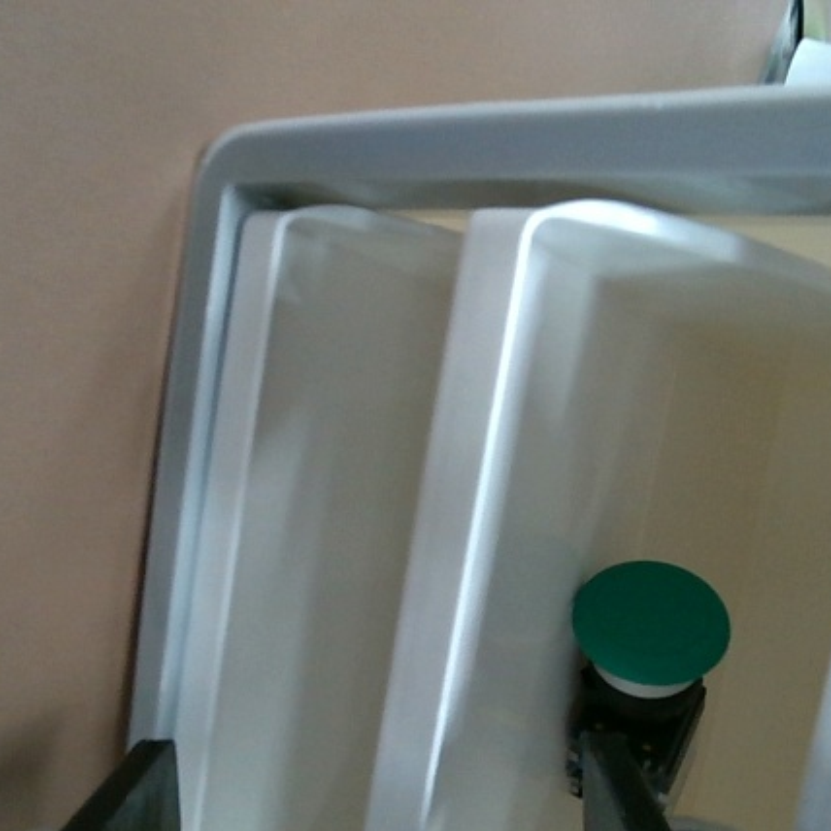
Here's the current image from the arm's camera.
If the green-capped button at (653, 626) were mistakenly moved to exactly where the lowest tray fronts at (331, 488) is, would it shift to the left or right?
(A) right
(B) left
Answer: (B) left
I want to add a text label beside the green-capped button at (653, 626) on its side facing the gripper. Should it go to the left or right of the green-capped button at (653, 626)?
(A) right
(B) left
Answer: (B) left
